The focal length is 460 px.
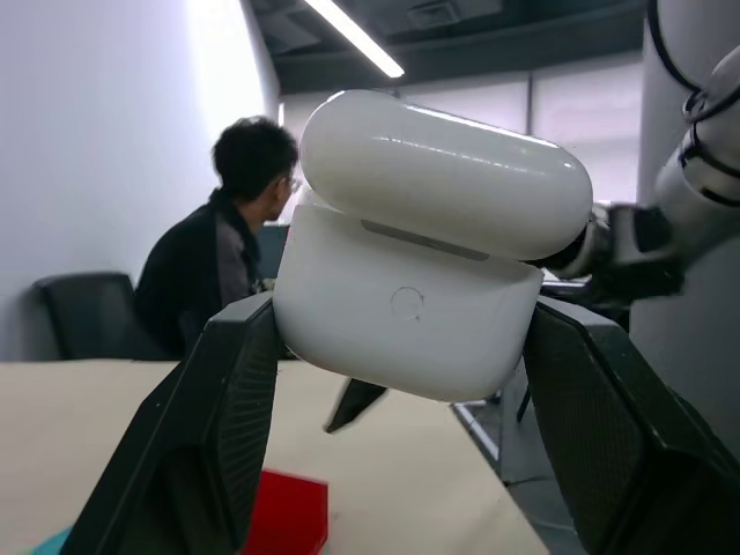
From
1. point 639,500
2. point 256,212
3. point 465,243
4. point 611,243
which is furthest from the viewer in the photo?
point 256,212

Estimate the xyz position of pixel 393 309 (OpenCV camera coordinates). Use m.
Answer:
(0.005, 0.006, 0.090)

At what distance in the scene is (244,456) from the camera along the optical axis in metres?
0.071

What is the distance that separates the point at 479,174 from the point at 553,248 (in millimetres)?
19

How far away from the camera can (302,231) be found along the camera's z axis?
9.2cm

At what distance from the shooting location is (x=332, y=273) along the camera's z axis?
0.090 meters

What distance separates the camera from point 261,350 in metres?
0.085

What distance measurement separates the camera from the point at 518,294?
8.7 centimetres

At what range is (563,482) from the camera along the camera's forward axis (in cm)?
7.7

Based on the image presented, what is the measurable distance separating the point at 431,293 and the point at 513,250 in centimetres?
1.8

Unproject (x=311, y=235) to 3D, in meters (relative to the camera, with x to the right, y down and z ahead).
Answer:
(-0.011, -0.009, 0.091)

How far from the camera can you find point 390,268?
9.1cm

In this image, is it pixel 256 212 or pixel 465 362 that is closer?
pixel 465 362

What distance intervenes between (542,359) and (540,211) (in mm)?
31

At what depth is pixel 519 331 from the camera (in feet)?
0.290

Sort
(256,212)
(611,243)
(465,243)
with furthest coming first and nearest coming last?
(256,212) → (611,243) → (465,243)

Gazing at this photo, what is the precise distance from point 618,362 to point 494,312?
0.98 inches

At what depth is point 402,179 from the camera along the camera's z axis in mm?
77

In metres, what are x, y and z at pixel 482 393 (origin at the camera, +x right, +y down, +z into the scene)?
(0.022, 0.022, 0.089)

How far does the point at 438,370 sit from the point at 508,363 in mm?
13

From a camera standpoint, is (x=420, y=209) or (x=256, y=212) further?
(x=256, y=212)

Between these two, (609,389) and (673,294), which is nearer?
(609,389)
